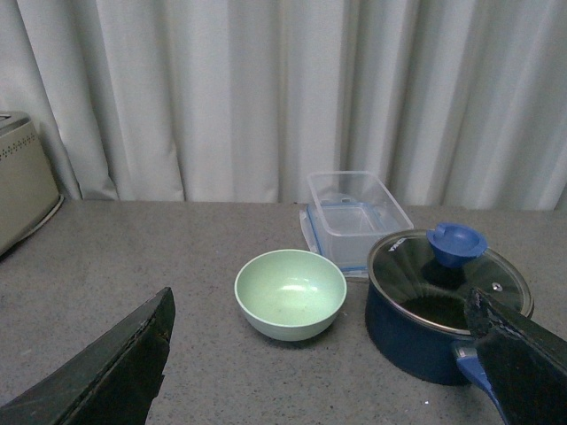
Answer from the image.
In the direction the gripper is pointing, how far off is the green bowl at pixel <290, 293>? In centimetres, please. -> 28.4cm
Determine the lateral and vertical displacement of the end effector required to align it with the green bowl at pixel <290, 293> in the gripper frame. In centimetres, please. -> left 0.1cm; down 25.7cm
